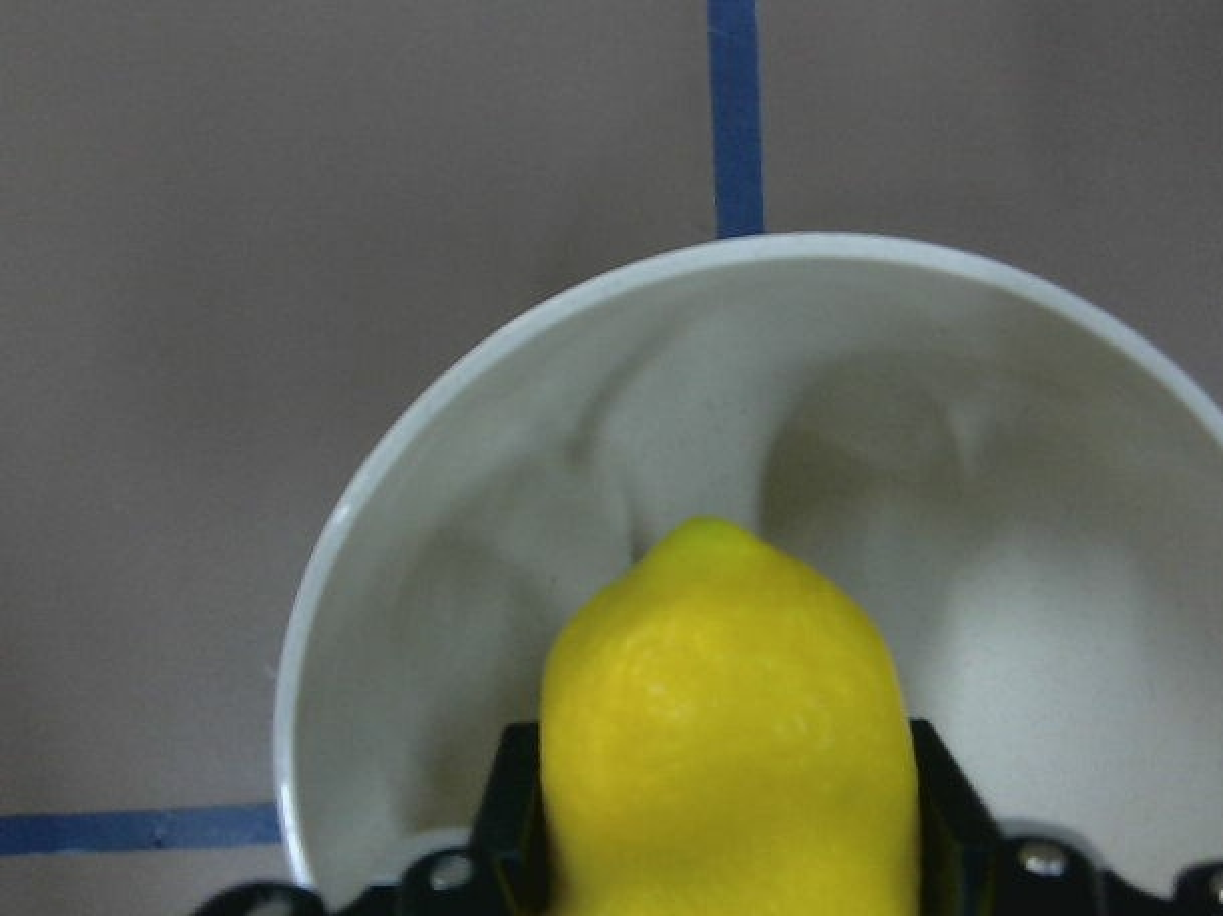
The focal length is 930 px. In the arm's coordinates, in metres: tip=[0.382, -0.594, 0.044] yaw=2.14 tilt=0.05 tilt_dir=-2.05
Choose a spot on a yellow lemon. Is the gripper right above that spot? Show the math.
Yellow lemon: at (729, 760)
Where the gripper would land: (715, 770)
Error right in the image ~ 0.001 m
Error up in the image ~ 0.016 m
Image right, in the arm's axes = (cos(yaw), sin(yaw)) = (cos(2.14), sin(2.14)) = (-0.539, 0.842)
Image up, in the arm's axes = (-sin(yaw), cos(yaw)) = (-0.842, -0.539)
Move = error right * image right + error up * image up = 0.001 * (-0.539, 0.842) + 0.016 * (-0.842, -0.539) = (-0.014, -0.008) m
New position = tip + move = (0.382, -0.594) + (-0.014, -0.008) = (0.368, -0.602) m
Length of the move = sqrt((-0.014)**2 + (-0.008)**2) = 0.016 m
Lined up (within 0.02 m)? 0.016 < 0.02, so yes
